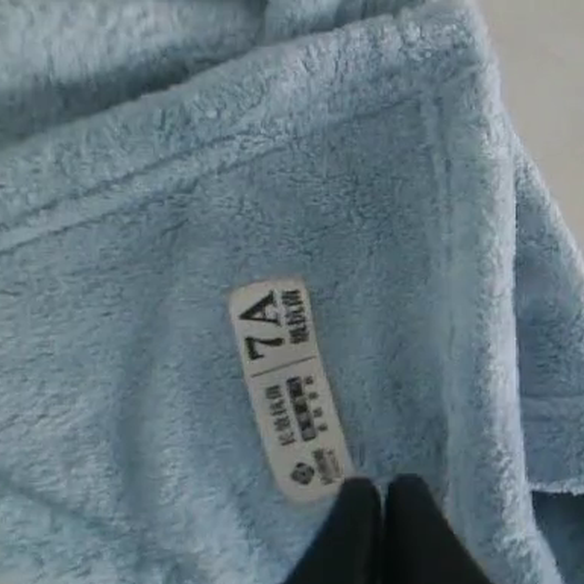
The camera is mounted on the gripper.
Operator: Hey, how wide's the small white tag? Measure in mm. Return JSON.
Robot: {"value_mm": 20}
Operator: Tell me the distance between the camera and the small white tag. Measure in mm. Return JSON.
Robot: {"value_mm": 197}
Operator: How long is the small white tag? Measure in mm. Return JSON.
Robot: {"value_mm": 58}
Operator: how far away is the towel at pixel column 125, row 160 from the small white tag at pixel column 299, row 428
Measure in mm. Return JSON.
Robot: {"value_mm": 80}
